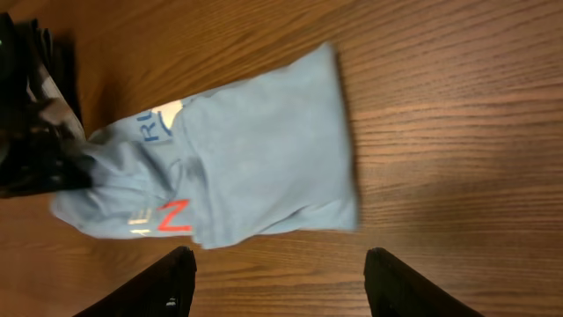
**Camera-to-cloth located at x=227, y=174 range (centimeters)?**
34.6 centimeters

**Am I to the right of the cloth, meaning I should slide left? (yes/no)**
yes

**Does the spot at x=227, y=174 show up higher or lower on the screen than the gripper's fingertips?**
higher

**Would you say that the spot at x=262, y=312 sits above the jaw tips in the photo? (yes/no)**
no

